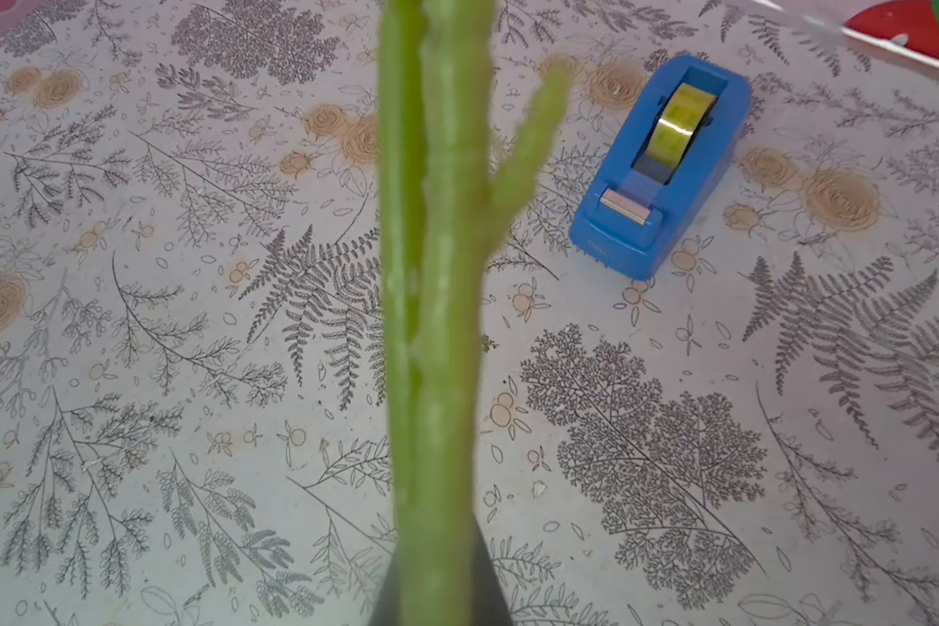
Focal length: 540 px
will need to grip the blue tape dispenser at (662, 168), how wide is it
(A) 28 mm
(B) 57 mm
B
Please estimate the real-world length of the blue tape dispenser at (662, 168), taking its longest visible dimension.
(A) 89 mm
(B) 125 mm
B
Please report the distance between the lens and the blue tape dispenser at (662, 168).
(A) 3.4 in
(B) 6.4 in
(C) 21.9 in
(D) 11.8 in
D
